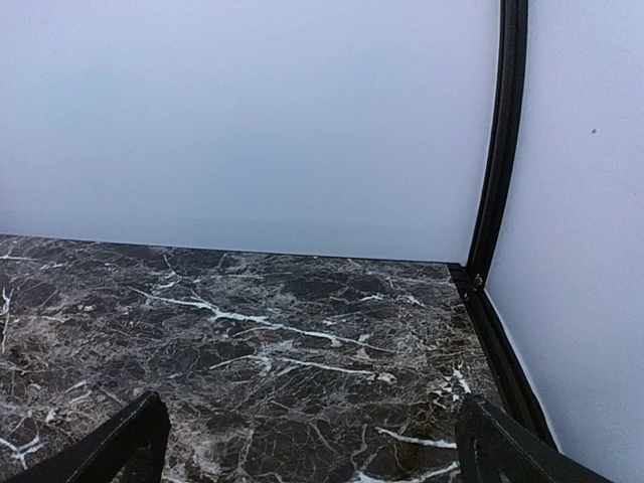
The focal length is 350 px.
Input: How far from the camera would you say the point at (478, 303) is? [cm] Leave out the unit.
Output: 40.2
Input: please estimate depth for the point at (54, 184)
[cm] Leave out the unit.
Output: 51.3
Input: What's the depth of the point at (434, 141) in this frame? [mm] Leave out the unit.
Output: 435
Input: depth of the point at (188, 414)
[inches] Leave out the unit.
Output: 9.6
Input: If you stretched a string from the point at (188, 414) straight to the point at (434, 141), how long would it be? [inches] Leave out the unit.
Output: 16.8
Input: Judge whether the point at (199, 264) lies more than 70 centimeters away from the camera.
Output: no
